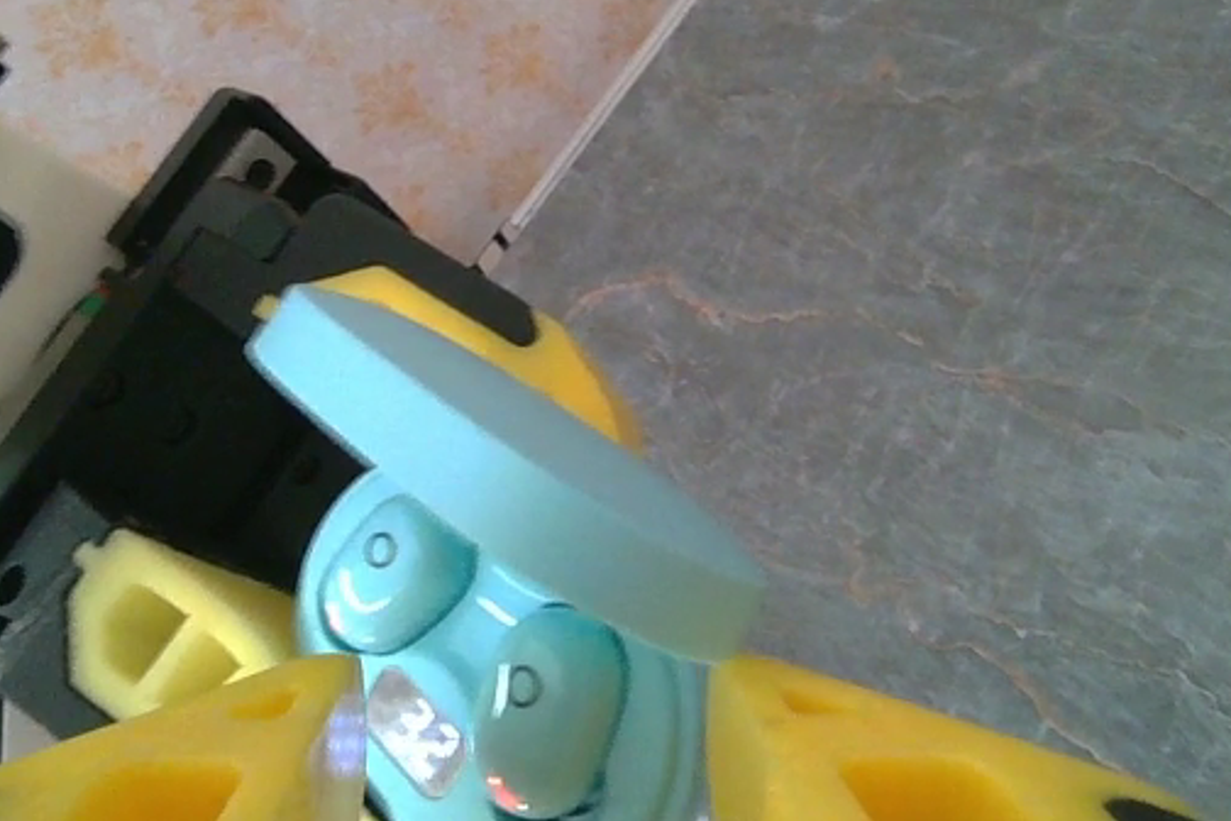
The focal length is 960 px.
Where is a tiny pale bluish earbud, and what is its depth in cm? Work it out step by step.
Location: (550, 712)
Endpoints: (484, 692), (613, 735)
Size in the image = sqrt((613 - 484)^2 + (735 - 692)^2) = 136 px
Real size ≈ 1.4 cm
Distance from the camera = focal length * real size / size in the image = 960 * 1.4 / 136 = 9.9 cm
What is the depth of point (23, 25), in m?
0.560
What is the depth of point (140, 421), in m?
0.148
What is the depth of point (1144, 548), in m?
0.320
